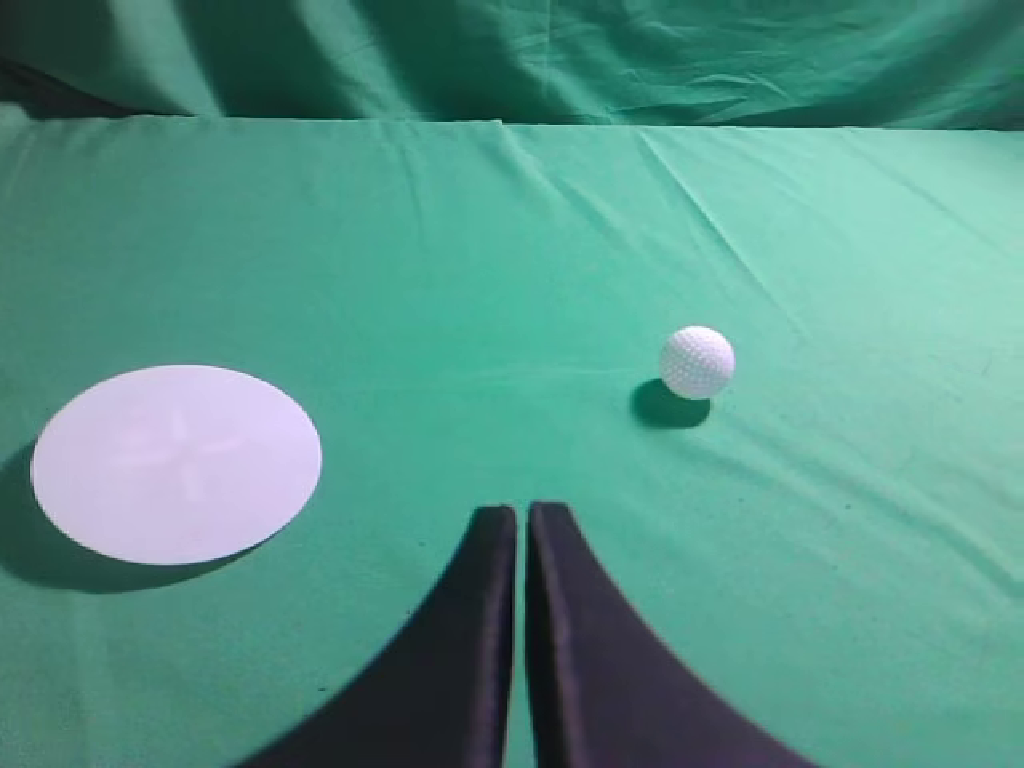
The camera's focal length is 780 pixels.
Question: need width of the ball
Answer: That'd be about 37mm.

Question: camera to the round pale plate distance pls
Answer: Roughly 351mm.

